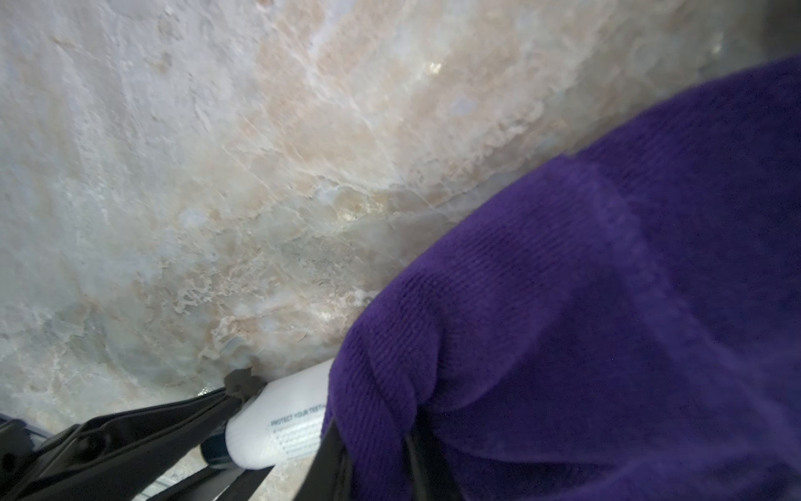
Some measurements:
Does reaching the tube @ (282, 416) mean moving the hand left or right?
Left
